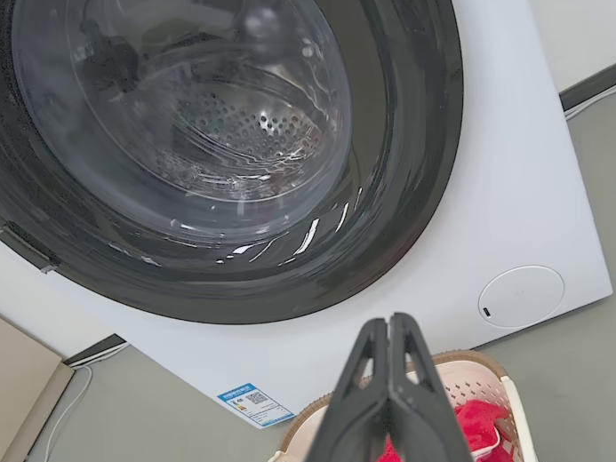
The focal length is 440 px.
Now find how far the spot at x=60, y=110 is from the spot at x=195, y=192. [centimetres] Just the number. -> 14.1
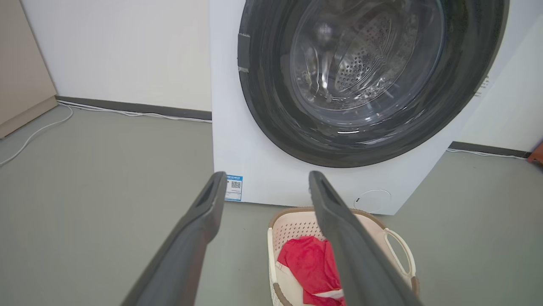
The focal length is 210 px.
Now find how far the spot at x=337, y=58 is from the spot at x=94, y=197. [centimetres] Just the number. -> 79.4
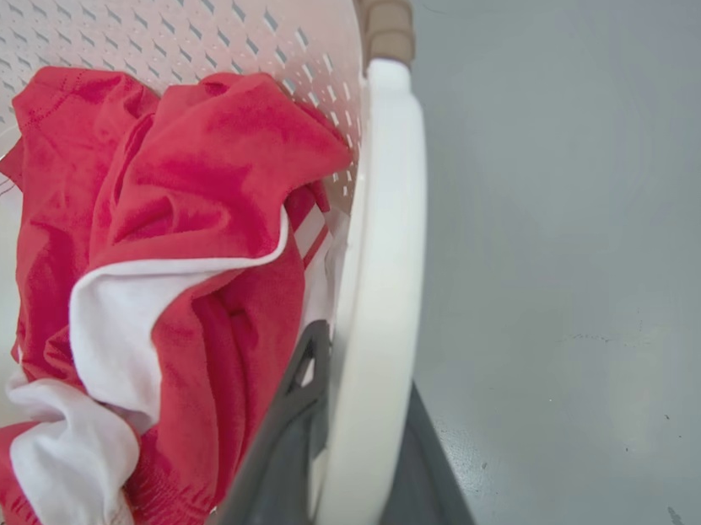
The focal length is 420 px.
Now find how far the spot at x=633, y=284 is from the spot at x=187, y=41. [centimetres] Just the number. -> 21.4
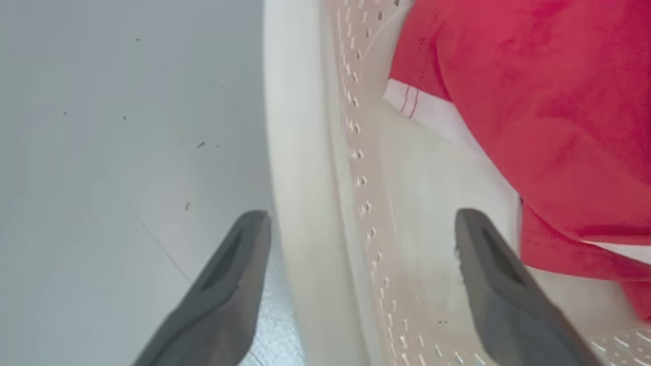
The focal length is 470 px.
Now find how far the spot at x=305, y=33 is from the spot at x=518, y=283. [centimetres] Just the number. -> 5.6
